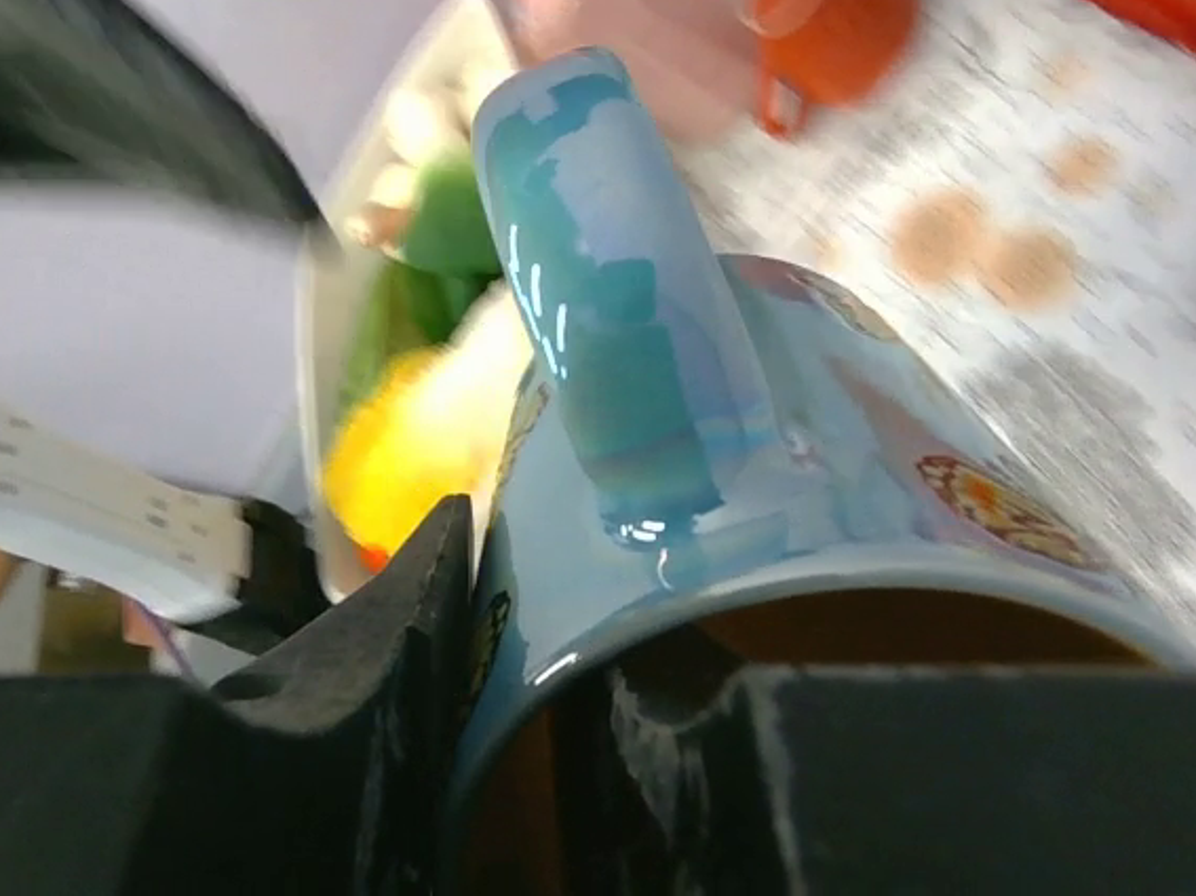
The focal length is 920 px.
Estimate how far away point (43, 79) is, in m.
0.094
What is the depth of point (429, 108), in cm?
60.7
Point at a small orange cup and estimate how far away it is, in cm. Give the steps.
Position in the image: (830, 11)
Edge pixels: (760, 40), (910, 40)
Apparent span = 910 - 760 = 150 px
Real span ≈ 6.2 cm
Distance = focal length · real span / apparent span = 920 · 6.2 / 150 = 38.0 cm
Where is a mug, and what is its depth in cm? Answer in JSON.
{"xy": [762, 490], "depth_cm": 8.0}
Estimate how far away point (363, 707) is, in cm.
6.6
